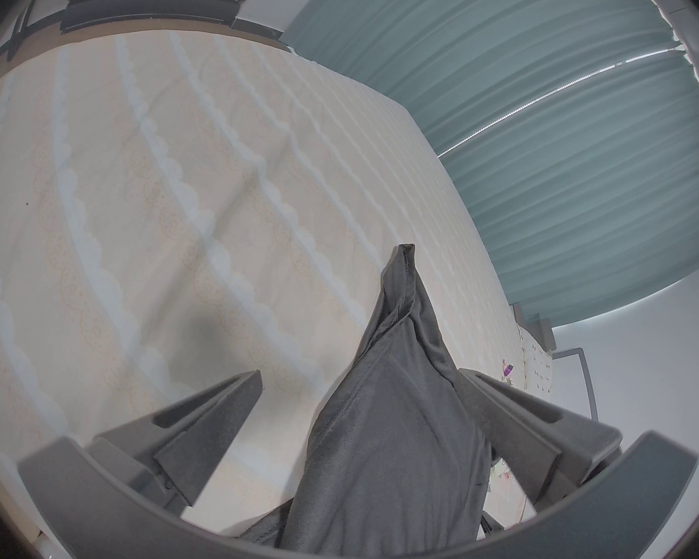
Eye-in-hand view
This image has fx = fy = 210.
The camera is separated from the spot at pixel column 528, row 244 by 46.6 inches.
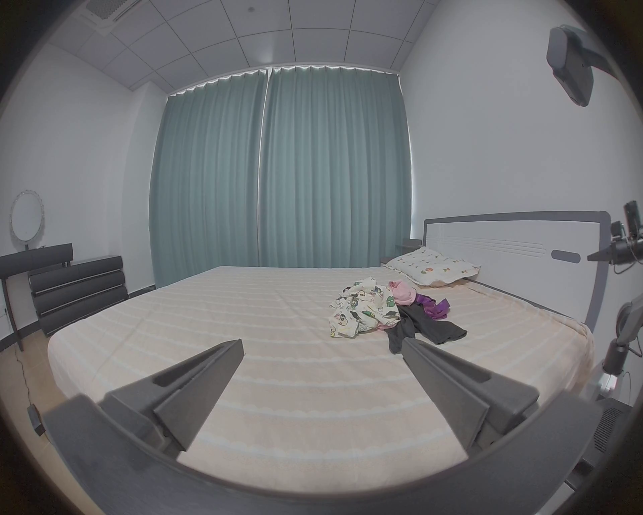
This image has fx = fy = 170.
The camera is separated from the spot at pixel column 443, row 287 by 35.7 inches.
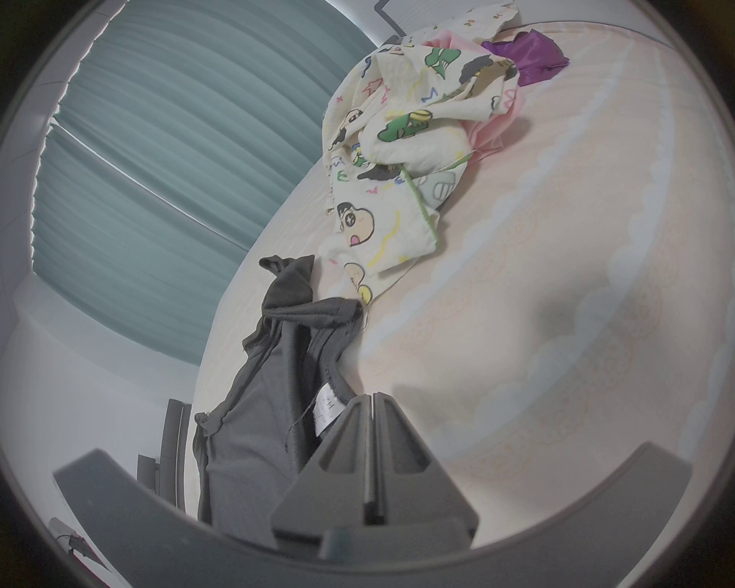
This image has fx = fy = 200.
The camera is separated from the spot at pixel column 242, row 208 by 46.0 inches.
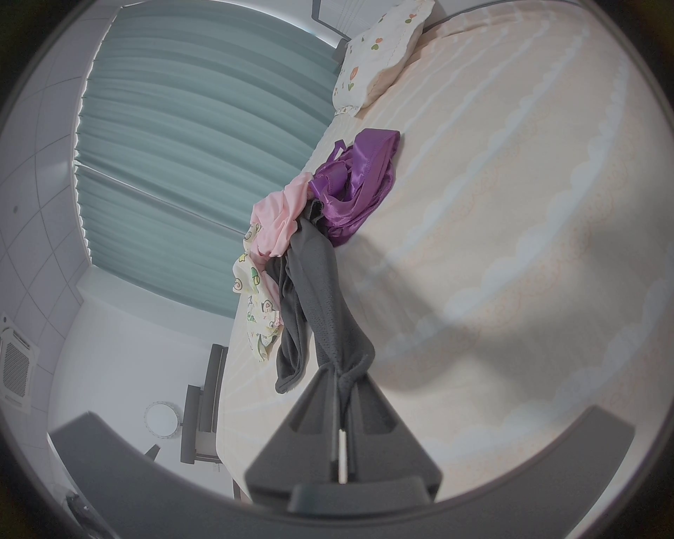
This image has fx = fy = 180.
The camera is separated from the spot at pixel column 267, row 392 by 12.3 inches.
